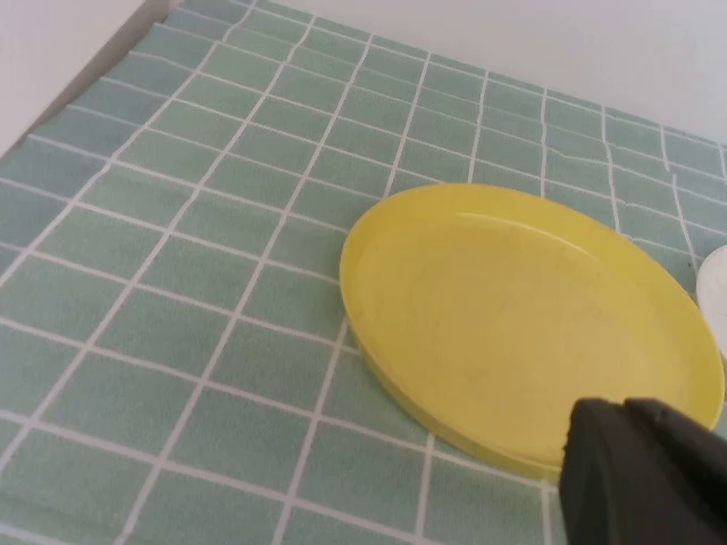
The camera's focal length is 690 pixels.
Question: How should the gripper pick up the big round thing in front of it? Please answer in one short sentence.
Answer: Grip it gently by the raised rim and keep it level while lifting.

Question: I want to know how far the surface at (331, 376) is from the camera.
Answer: 32.1 centimetres.

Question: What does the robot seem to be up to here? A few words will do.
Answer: Reaching toward a plate

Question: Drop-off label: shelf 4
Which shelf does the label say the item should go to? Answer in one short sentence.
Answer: The item should go to shelf 4.

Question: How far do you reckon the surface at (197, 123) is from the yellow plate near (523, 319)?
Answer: 25.6 centimetres.

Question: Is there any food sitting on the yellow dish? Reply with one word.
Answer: No

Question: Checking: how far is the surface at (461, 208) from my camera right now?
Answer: 44.8 centimetres.

